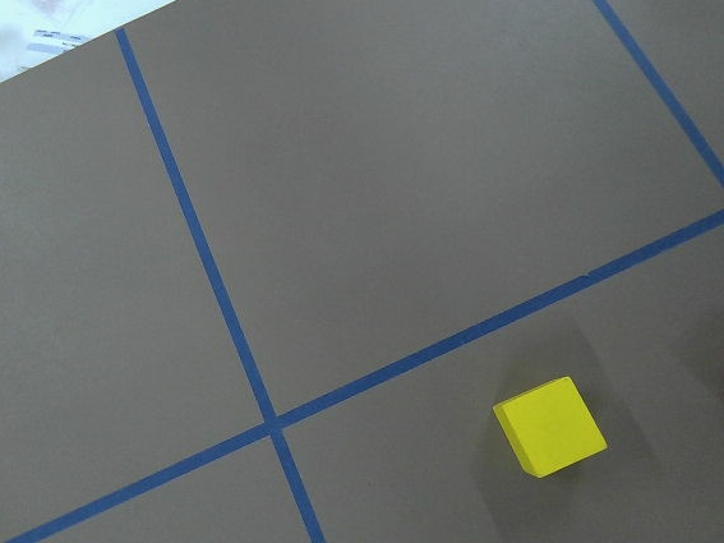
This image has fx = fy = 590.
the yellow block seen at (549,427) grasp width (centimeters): 5.5
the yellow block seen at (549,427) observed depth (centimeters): 39.1
